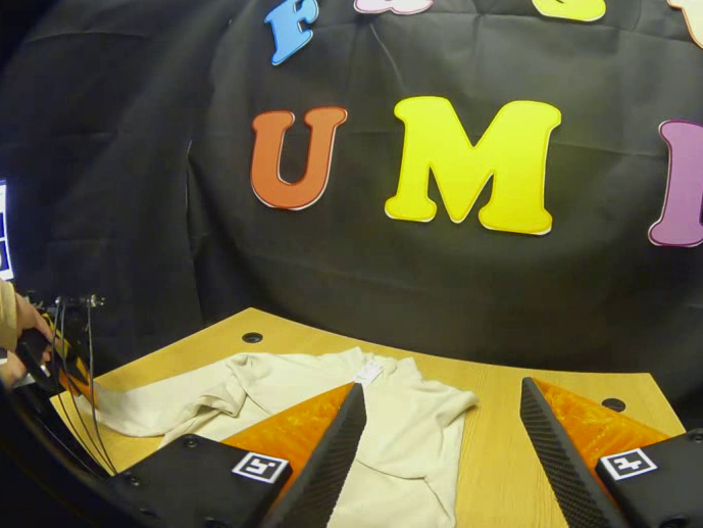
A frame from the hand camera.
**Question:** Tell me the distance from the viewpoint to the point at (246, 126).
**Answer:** About 0.898m

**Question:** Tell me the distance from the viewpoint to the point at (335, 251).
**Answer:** About 0.819m

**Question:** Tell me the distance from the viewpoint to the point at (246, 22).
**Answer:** About 0.806m

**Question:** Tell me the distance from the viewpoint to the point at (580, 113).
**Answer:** About 0.475m

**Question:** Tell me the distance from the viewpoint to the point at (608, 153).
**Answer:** About 0.463m

